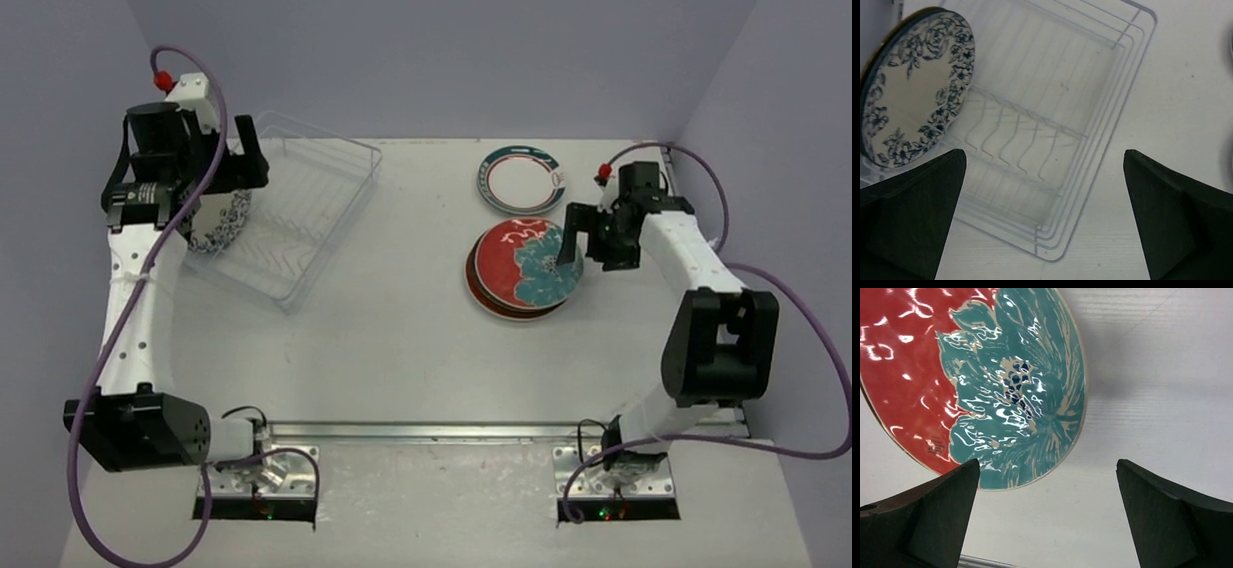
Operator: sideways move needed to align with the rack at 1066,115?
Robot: Estimate: 2.8 centimeters to the right.
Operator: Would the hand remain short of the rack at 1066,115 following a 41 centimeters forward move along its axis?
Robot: nope
